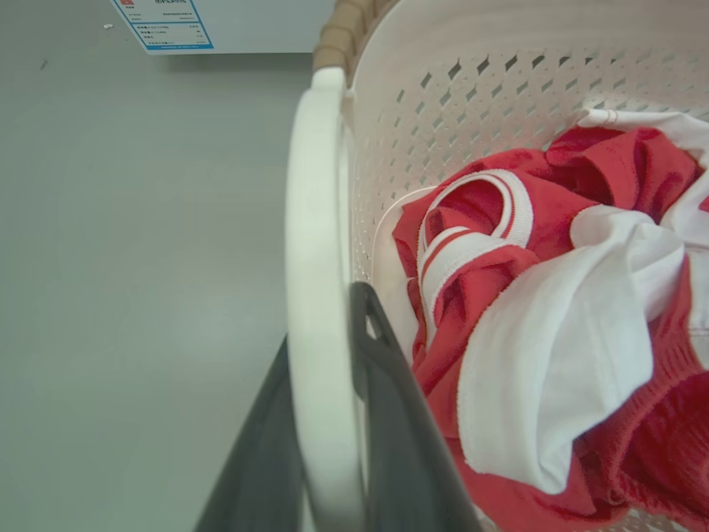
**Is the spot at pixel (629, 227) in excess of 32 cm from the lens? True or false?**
false

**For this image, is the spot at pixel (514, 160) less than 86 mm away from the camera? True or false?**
false

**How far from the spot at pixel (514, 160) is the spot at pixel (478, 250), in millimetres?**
Measured in 3D, the distance from the spot at pixel (478, 250) to the spot at pixel (514, 160) is 80 mm.

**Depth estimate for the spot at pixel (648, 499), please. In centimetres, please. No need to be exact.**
The camera sees the spot at pixel (648, 499) at a depth of 13 cm.

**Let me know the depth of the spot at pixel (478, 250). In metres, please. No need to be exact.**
In camera coordinates, the spot at pixel (478, 250) has a depth of 0.14 m.

